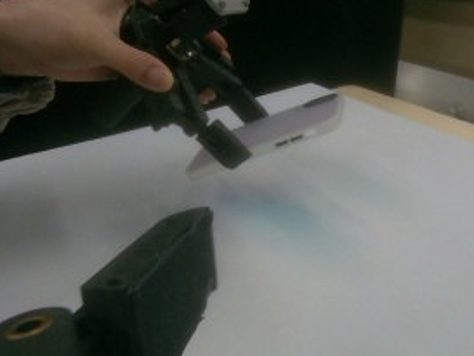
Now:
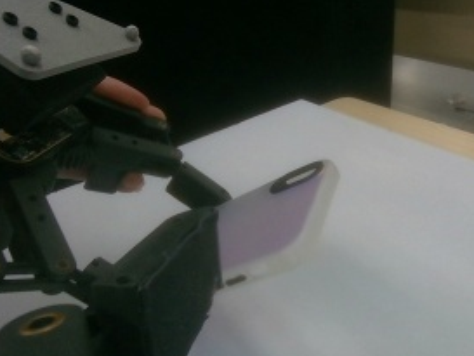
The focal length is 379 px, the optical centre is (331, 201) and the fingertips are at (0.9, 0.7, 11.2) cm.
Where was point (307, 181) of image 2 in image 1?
[328, 101]
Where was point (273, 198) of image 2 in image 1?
[306, 111]
